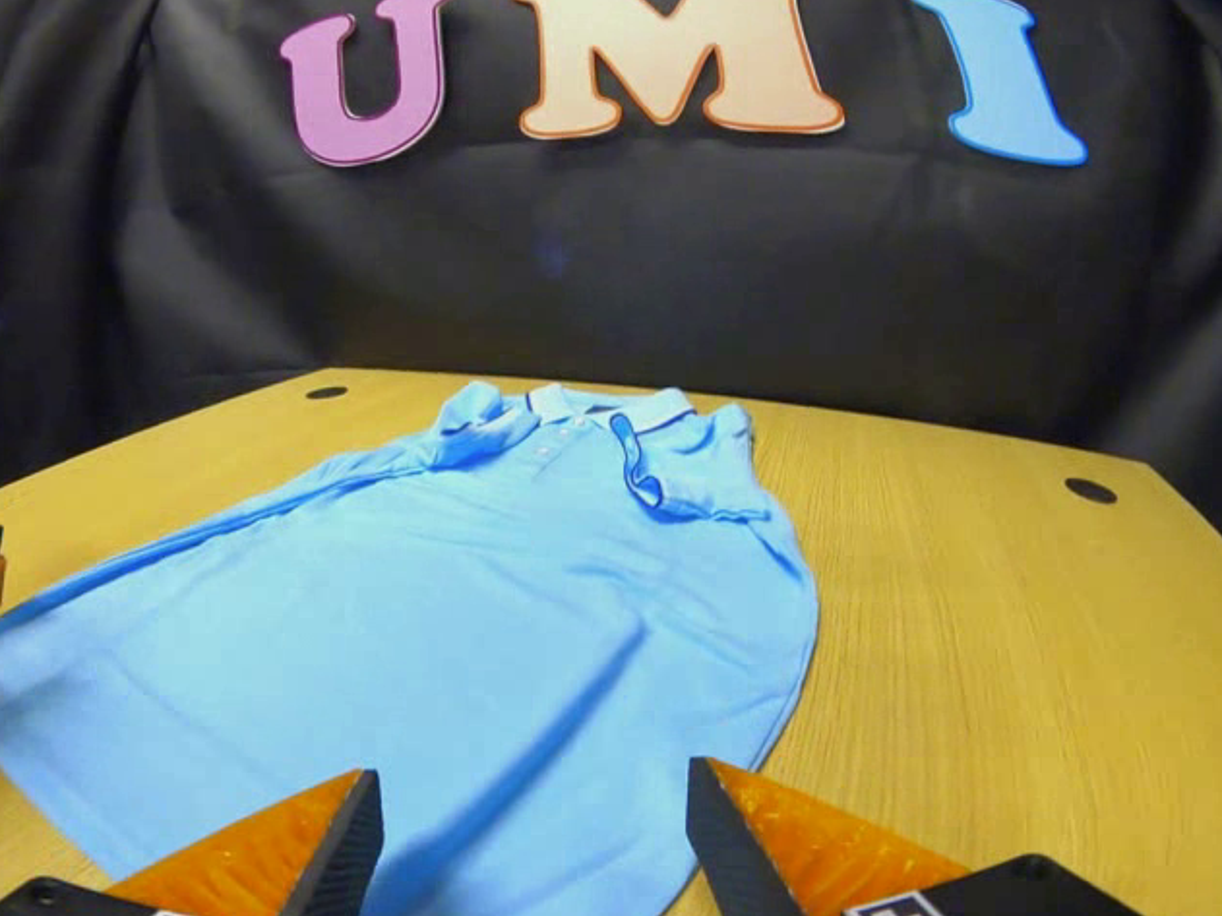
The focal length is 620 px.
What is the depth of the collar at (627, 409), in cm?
60.1
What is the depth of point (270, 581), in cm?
33.5
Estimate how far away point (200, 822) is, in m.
0.179
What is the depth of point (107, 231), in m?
0.758
